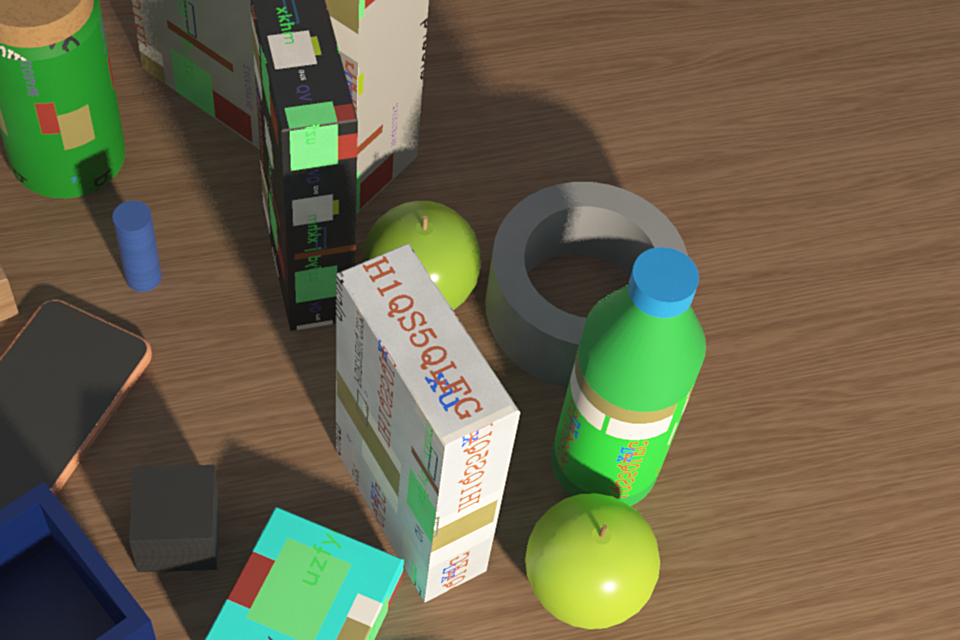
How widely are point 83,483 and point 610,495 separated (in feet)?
0.918

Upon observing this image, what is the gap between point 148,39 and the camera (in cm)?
94.4

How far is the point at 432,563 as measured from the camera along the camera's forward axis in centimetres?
76.0

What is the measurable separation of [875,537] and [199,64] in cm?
47.6

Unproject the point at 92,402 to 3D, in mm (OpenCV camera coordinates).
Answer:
(-210, 45, 838)

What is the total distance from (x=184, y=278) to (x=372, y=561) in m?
0.219

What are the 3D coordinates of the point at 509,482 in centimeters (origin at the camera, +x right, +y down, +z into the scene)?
(1.6, 8.8, 84.2)

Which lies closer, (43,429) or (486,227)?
(43,429)

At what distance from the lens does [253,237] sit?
914 mm

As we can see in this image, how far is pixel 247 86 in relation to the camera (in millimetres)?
905

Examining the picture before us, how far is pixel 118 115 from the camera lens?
0.902m

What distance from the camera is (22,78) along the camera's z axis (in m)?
0.821

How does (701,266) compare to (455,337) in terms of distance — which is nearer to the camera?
(455,337)

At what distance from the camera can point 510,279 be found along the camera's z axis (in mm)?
855

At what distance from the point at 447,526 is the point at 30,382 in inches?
10.34

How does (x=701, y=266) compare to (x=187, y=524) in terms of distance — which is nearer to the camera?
(x=187, y=524)

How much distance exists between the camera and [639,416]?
74.9 centimetres

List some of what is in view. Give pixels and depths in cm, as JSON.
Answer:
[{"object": "bottle", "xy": [631, 381], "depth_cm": 72.7}, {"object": "box", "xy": [420, 420], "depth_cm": 67.1}]
